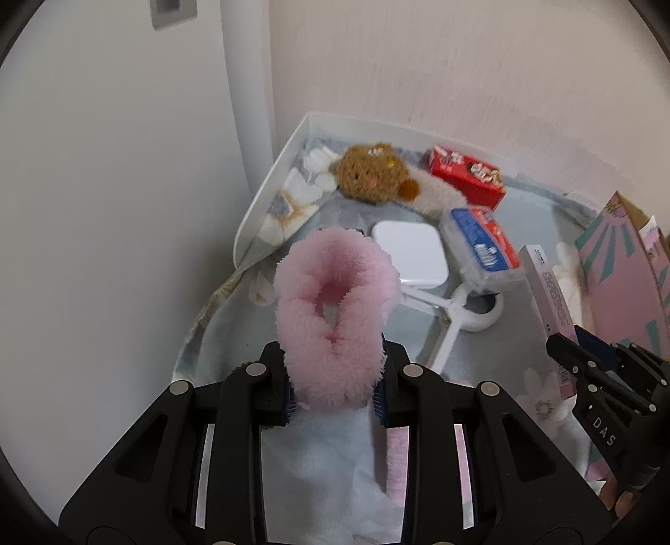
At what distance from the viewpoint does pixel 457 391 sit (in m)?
0.071

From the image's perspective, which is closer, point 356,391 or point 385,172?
point 356,391

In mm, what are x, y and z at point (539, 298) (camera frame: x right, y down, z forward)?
(176, 18, 169)

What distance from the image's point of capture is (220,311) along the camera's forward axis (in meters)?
0.164

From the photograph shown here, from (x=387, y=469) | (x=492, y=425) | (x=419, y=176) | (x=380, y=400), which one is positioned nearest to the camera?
(x=492, y=425)

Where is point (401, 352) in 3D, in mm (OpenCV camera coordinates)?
(25, 28, 90)

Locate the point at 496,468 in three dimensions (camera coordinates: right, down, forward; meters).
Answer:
(0.039, 0.045, 0.039)

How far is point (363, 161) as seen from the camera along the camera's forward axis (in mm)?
233

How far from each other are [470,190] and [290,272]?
0.783 ft

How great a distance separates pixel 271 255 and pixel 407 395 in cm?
15.2

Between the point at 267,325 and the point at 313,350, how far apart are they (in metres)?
0.093

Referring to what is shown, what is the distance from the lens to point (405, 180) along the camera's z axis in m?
0.230

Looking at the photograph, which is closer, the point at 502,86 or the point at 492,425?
the point at 492,425

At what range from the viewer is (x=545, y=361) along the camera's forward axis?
16.9cm

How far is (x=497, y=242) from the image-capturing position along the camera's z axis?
7.55 inches

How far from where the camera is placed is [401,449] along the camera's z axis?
122 mm

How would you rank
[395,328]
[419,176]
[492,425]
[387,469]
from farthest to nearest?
1. [419,176]
2. [395,328]
3. [387,469]
4. [492,425]

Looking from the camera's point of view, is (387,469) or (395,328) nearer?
(387,469)

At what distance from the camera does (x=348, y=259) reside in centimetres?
10.6

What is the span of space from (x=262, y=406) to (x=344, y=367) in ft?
0.092

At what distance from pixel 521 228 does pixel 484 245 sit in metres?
0.127

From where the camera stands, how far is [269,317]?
16.9 cm

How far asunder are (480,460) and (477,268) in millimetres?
161
